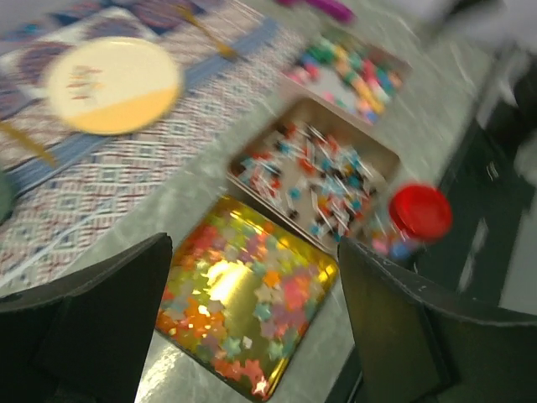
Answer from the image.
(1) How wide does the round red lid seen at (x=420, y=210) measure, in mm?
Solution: 64 millimeters wide.
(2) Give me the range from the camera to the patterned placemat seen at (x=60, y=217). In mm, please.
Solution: Its depth is about 420 millimeters.
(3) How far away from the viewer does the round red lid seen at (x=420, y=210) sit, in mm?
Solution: Looks like 344 millimeters.
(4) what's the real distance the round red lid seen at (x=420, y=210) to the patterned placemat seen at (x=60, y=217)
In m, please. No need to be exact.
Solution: Straight line: 0.43 meters.
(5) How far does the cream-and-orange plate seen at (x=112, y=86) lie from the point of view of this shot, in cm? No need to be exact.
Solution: 52 centimeters, roughly.
